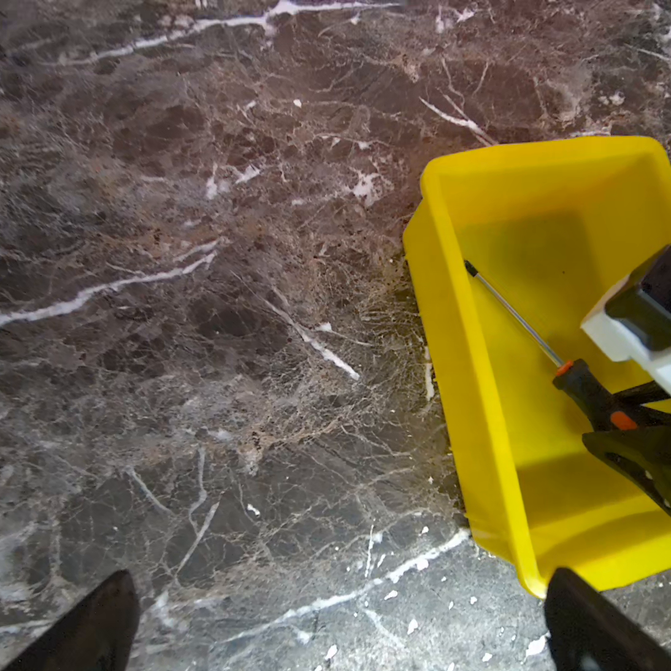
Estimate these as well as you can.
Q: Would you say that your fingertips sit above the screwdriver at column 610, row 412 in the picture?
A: No.
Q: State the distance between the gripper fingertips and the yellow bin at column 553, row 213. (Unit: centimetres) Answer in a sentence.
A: The yellow bin at column 553, row 213 sits 33.9 centimetres from the gripper's fingertips.
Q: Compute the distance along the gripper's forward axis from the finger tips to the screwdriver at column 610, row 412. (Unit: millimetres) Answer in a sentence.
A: The forward distance from the fingertips along the gripper's pointing direction to the screwdriver at column 610, row 412 is 165 millimetres.
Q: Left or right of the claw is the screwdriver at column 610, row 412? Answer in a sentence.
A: To grasp the screwdriver at column 610, row 412, the jaws have to slide right.
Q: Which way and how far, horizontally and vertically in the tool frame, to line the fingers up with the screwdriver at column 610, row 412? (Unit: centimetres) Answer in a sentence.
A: The gripper should go 18.2 centimetres to the right and 6.6 centimetres down.
